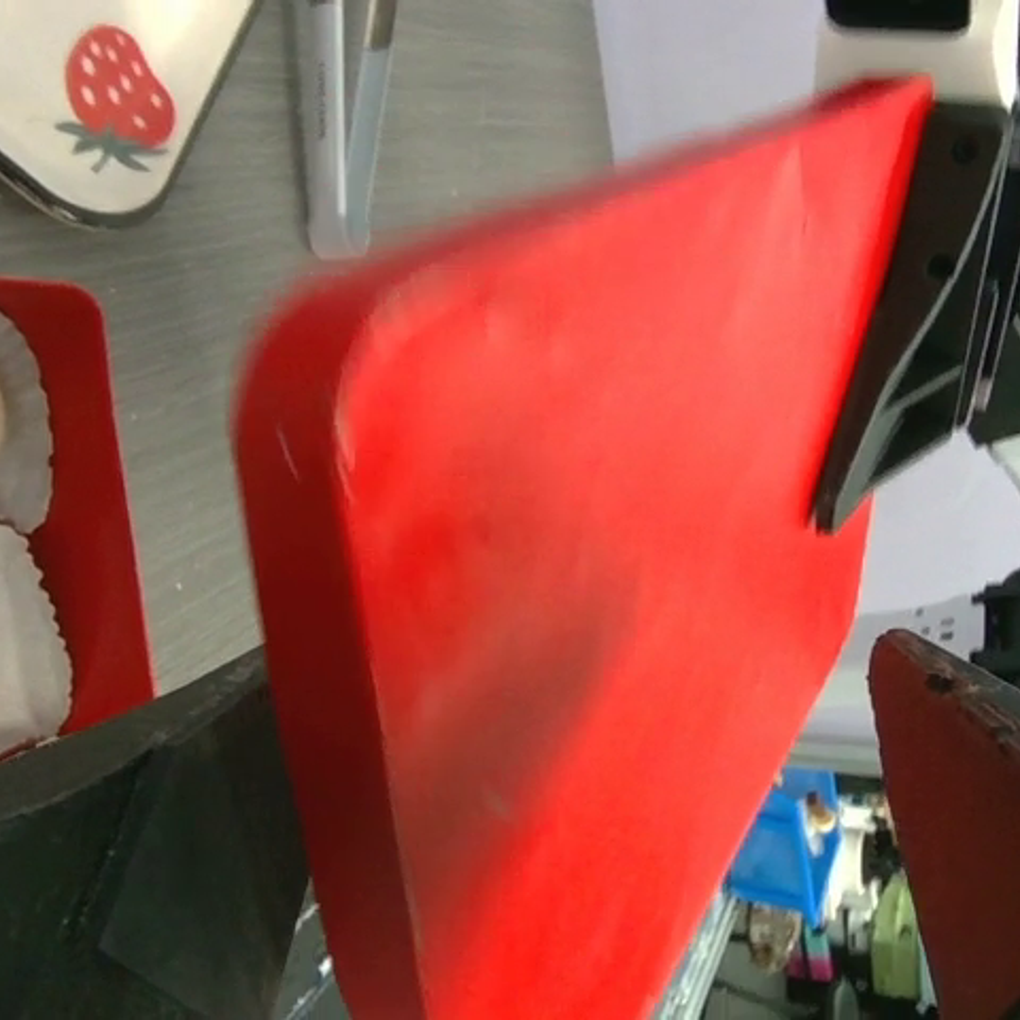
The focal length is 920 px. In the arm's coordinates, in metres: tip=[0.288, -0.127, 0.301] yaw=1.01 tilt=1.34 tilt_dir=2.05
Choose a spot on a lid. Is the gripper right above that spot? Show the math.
Lid: pixel (570, 596)
Spot straight below the gripper: (605, 625)
Gap right in the image ≈ -0.029 m
Gap up in the image ≈ 0.003 m
Image right, in the arm's axes = (cos(yaw), sin(yaw)) = (cos(1.01), sin(1.01)) = (0.532, 0.847)
Image up, in the arm's axes = (-sin(yaw), cos(yaw)) = (-0.847, 0.532)
Move = gap right × image right + gap up × image up = -0.029 × (0.532, 0.847) + 0.003 × (-0.847, 0.532) = (-0.018, -0.023) m
Goal = tip + move = (0.288, -0.127) + (-0.018, -0.023) = (0.270, -0.150) m
Distance to move = √((-0.018)² + (-0.023)²) = 0.029 m
Lined up (within 0.02 m)? 0.029 ≥ 0.02, so no
